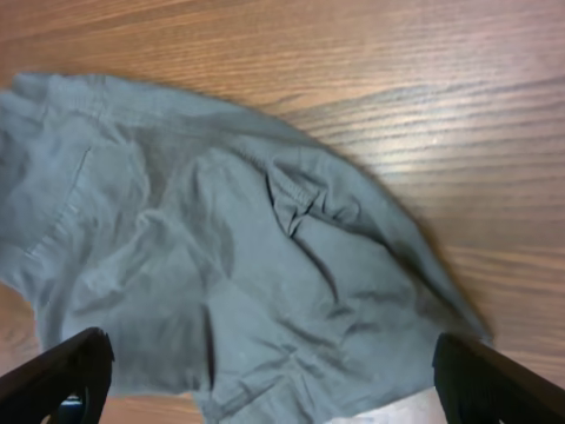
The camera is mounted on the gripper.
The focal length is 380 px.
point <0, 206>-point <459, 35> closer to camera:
Point <459, 35>
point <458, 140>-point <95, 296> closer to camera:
Point <458, 140>
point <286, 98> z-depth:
0.33 m
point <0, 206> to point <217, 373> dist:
0.35 m
